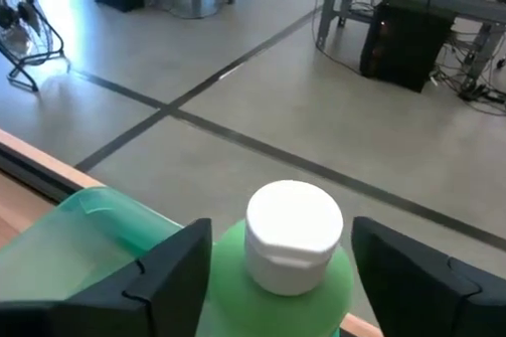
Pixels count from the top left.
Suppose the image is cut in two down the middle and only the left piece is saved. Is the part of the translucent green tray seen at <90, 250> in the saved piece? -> Yes.
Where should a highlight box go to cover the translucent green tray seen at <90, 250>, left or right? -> Left.
